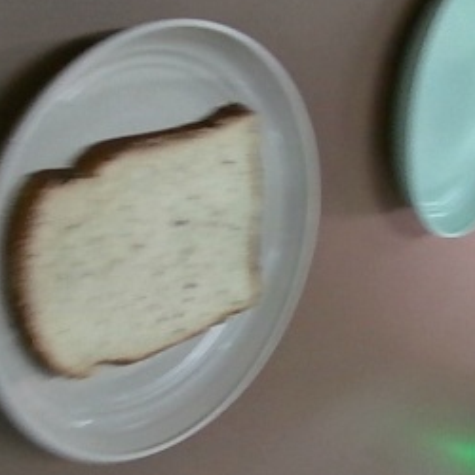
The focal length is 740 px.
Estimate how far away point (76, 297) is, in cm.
30.5
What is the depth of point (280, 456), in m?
0.49
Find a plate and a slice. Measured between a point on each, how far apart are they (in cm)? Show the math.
Plate: at (166, 73), depth: about 32.6 cm
Slice: at (135, 244), depth: about 32.3 cm
Gap across the image: about 7.7 cm
Depth gap = 32.6 - 32.3 = 0.3 cm
Straight-line distance = sqrt(gap across the image^2 + depth gap^2) = sqrt(7.7^2 + 0.3^2) = 7.7 cm
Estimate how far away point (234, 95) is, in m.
0.36
